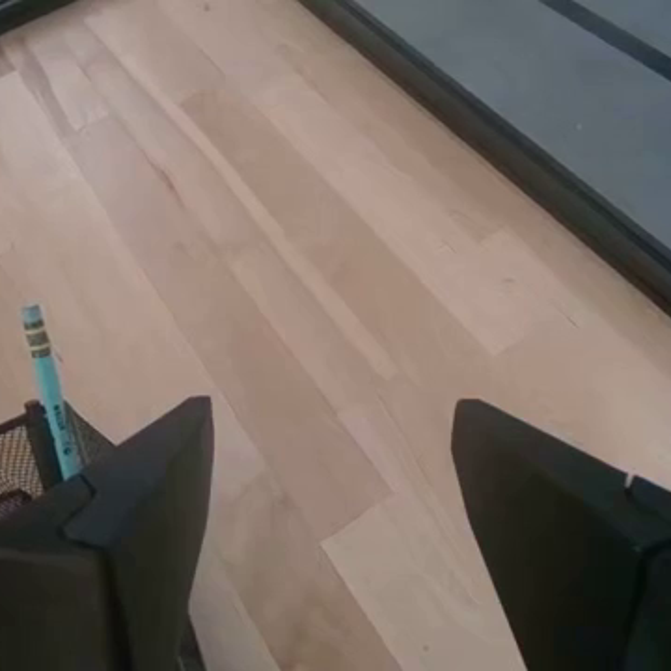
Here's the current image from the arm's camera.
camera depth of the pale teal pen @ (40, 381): 24 cm
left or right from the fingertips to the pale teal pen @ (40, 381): Left
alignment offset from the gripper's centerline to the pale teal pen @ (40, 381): Left: 11 cm, down: 5 cm
